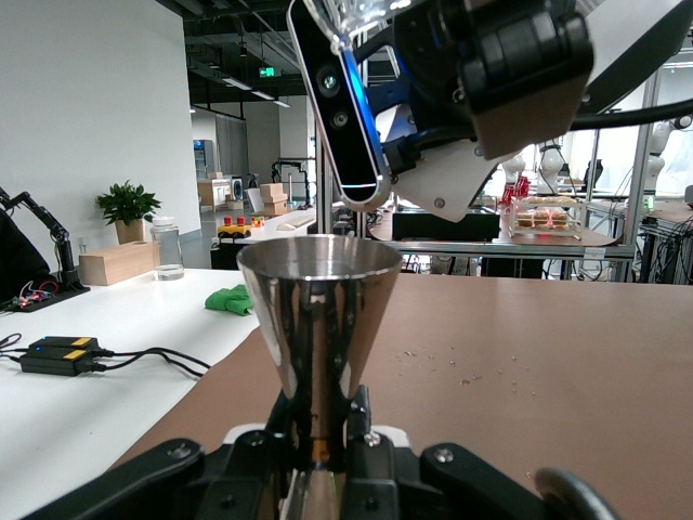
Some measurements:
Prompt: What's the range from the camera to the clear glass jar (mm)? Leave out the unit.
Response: 1315

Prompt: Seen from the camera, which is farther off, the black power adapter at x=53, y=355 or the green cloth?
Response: green cloth

